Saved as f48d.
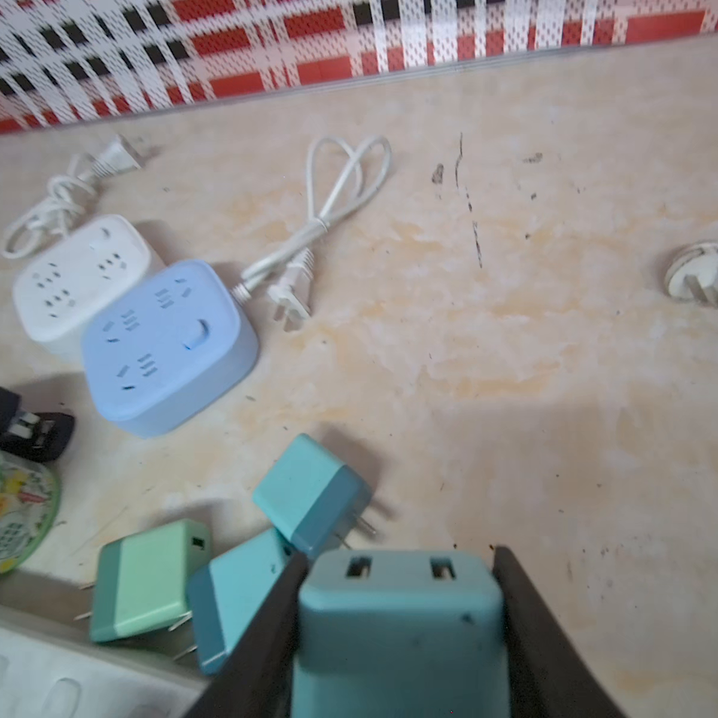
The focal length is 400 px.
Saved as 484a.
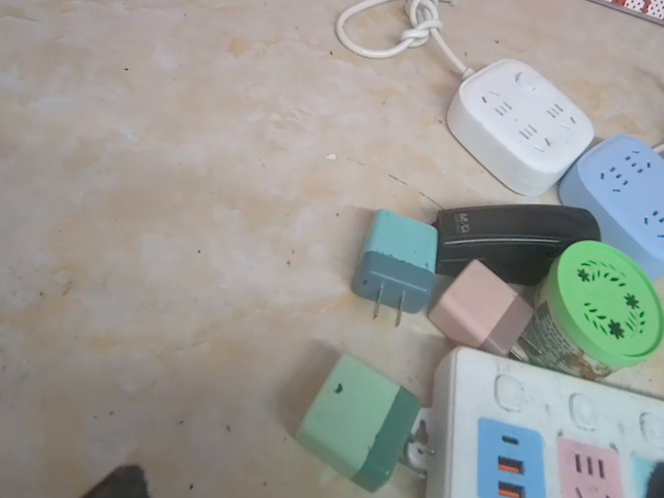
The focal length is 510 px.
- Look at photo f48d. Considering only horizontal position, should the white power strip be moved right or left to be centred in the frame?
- right
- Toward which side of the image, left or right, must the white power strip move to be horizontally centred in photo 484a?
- left
